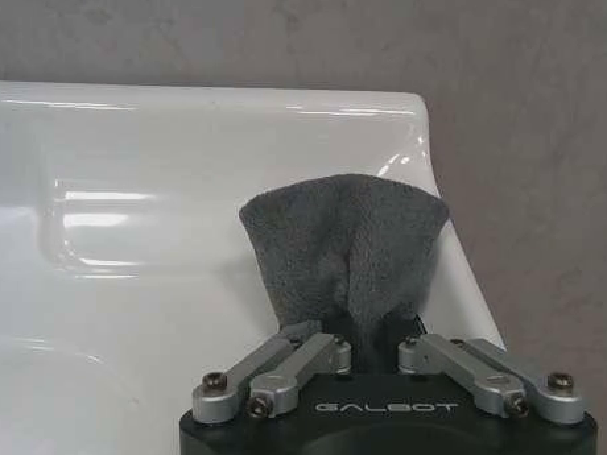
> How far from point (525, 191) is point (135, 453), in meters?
~0.320 meters.
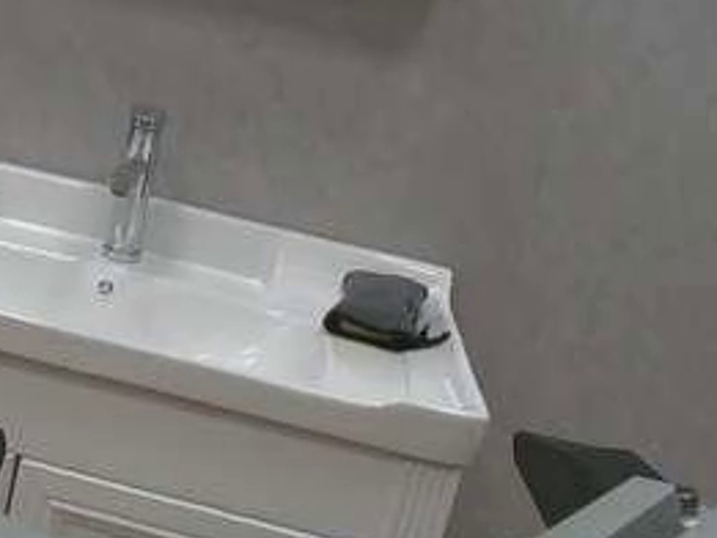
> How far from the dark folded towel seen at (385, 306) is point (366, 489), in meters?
~0.321 meters.
